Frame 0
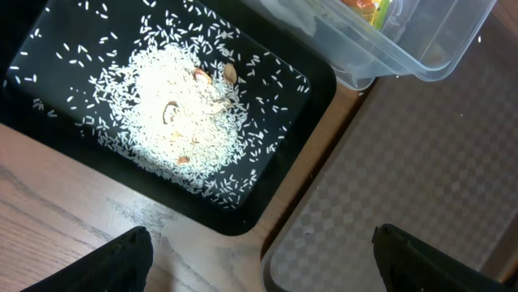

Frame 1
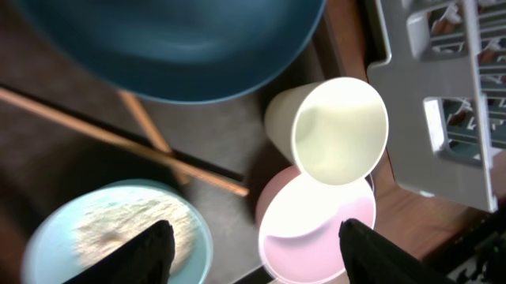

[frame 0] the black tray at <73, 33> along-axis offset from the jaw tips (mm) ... 184
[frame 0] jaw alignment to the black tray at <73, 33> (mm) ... 168 left, 60 up
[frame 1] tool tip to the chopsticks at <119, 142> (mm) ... 159
